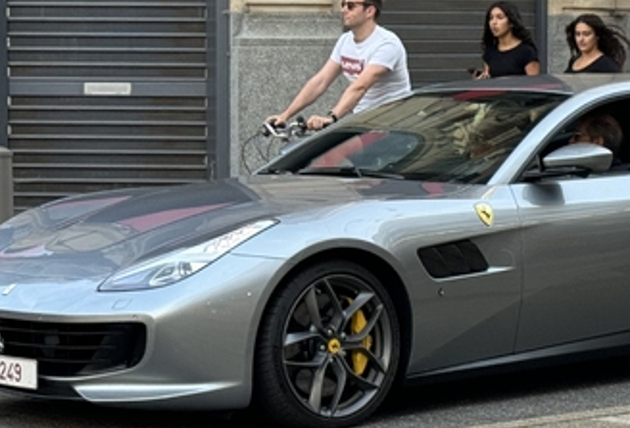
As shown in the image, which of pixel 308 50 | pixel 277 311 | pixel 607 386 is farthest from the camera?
pixel 308 50

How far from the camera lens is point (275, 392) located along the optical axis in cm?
764

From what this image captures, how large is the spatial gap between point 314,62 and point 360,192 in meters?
6.99

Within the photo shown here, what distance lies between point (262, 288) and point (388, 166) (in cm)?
140

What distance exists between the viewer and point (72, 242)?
7971mm

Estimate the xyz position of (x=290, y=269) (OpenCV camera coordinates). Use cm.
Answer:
(-9, 20, 765)

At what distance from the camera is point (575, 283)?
848 cm

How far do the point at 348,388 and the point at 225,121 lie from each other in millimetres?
7487

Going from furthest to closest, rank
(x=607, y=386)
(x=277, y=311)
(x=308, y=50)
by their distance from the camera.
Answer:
(x=308, y=50)
(x=607, y=386)
(x=277, y=311)

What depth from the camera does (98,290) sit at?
7544 millimetres

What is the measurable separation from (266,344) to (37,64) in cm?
830

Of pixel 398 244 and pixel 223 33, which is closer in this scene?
pixel 398 244

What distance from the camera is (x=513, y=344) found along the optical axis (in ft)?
27.5

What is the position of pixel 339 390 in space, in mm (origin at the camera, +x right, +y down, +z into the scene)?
(90, 659, 7837)

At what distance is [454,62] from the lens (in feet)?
54.9

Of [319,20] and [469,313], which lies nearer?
[469,313]

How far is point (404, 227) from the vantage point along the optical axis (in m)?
7.99

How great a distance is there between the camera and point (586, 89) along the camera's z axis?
899cm

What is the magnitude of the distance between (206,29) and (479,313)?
24.8 ft

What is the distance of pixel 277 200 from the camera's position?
814 cm

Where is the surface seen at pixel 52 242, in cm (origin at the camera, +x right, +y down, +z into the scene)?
(-99, 11, 803)

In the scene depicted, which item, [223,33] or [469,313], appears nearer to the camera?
[469,313]

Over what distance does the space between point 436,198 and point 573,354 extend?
3.11ft
